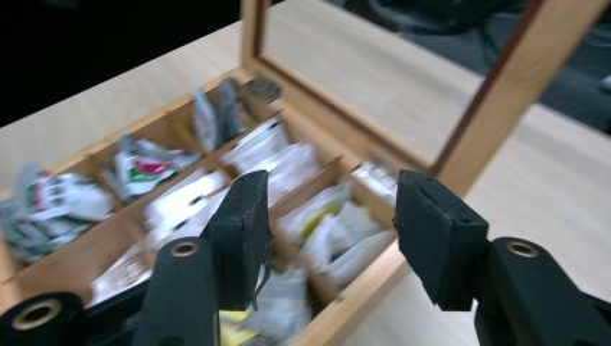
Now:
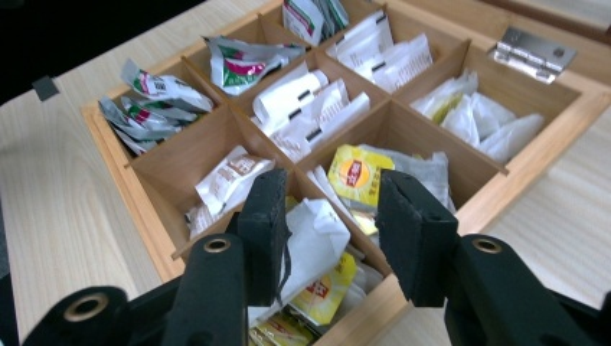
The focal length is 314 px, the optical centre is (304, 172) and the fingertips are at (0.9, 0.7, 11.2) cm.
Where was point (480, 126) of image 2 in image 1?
[334, 244]
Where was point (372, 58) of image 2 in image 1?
[267, 159]
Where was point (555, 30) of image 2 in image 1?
[399, 162]
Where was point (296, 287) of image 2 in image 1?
out of view
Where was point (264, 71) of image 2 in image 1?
[161, 177]
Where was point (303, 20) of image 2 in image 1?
[205, 123]
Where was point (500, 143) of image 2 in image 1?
[350, 261]
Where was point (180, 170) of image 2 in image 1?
[74, 273]
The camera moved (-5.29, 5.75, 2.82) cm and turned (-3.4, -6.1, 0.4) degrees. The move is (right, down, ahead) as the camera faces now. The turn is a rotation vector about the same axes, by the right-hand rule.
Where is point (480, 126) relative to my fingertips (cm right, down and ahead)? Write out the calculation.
Same point in image 1: (334, 244)
Lens distortion: small
With the camera's turn undone = (334, 244) rotated by (3.4, 6.1, -0.4) degrees = (368, 225)
Disparity in x = 368 - 480 = -112 px
Pixels from centre = 368 - 304 = 64 px
Depth = (focal length * move right - pixels from centre * move ahead) / disparity = (314 * (-5.29) - 64 * 2.82) / (-112) = (-1661.06 - 180.48) / (-112) = -1841.54 / (-112) = 16.4 cm
Right of the camera = (x - centre x) * depth / focal length = (480 - 304) * 16.4 / 314 = 9.2 cm
Down from the camera = (y - centre y) * depth / focal length = (126 - 172) * 16.4 / 314 = -2.4 cm
Offset = (right, down, depth) - fingertips = (9.2, -2.4, 16.4) - (0.9, 0.7, 11.2) = (8.3, -3.1, 5.2) cm
Between the fingers? no
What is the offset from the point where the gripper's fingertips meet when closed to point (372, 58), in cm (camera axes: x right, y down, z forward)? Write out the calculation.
Same point in image 1: (267, 159)
Lens distortion: small
With the camera's turn undone = (267, 159) rotated by (3.4, 6.1, -0.4) degrees = (300, 141)
Disparity in y = 141 - 58 = 83 px
Pixels from centre = 141 - 172 = -31 px
Depth = (focal length * move down - pixels from centre * move ahead) / disparity = (314 * 5.75 - (-31) * 2.82) / 83 = (1805.5 - (-87.42)) / 83 = 1892.92 / 83 = 22.8 cm
Right of the camera = (x - centre x) * depth / focal length = (372 - 304) * 22.8 / 314 = 4.9 cm
Down from the camera = (y - centre y) * depth / focal length = (58 - 172) * 22.8 / 314 = -8.3 cm
Offset = (right, down, depth) - fingertips = (4.9, -8.3, 22.8) - (0.9, 0.7, 11.2) = (4.0, -9.0, 11.6) cm
Between the fingers? no
